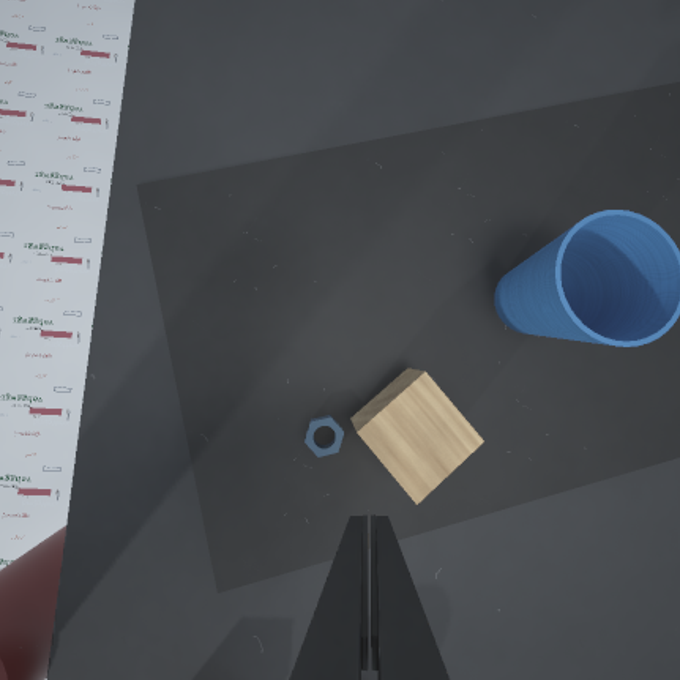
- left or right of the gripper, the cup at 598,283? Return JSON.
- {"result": "right"}
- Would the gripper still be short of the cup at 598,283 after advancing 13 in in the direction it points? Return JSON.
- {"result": false}
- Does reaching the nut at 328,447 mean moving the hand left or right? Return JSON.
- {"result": "left"}
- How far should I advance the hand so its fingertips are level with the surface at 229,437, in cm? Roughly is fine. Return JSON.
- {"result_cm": 17}
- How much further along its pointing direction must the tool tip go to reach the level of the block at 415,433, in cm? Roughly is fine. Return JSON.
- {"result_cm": 14}
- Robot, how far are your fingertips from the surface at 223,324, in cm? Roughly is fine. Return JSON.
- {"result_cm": 23}
